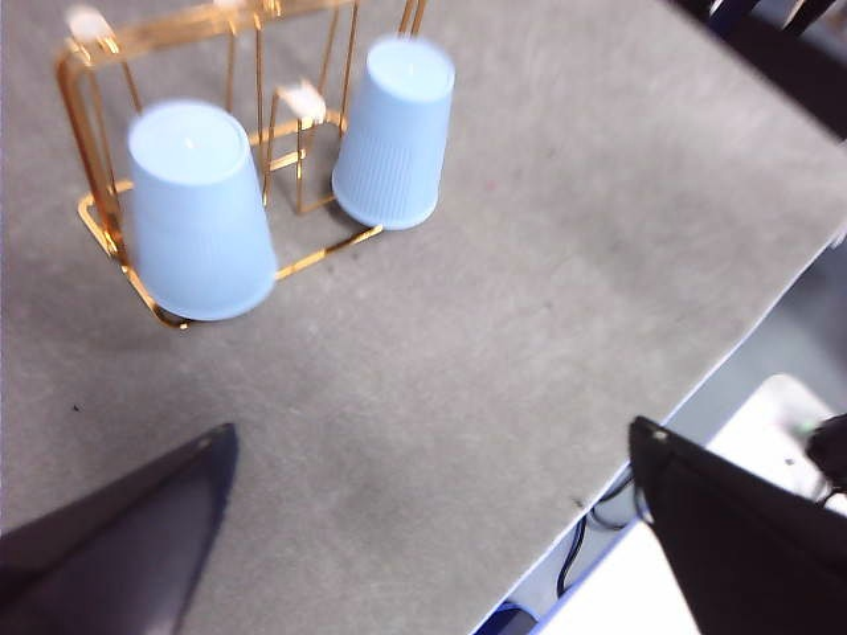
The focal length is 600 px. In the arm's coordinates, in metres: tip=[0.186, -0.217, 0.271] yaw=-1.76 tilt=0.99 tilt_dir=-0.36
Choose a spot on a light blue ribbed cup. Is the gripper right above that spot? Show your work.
Light blue ribbed cup: at (387, 175)
Where the gripper would land: (321, 623)
Gap right in the image: about 0.010 m
Gap up in the image: about 0.271 m
Image right, in the arm's axes = (cos(yaw), sin(yaw)) = (cos(-1.76), sin(-1.76)) = (-0.188, -0.982)
Image up, in the arm's axes = (-sin(yaw), cos(yaw)) = (0.982, -0.188)
Move = gap right * image right + gap up * image up = 0.010 * (-0.188, -0.982) + 0.271 * (0.982, -0.188) = (0.264, -0.061) m
New position = tip + move = (0.186, -0.217) + (0.264, -0.061) = (0.450, -0.278) m
Length of the move = sqrt(0.264^2 + (-0.061)^2) = 0.271 m
Lined up (within 0.02 m)? 0.271 >= 0.02, so no
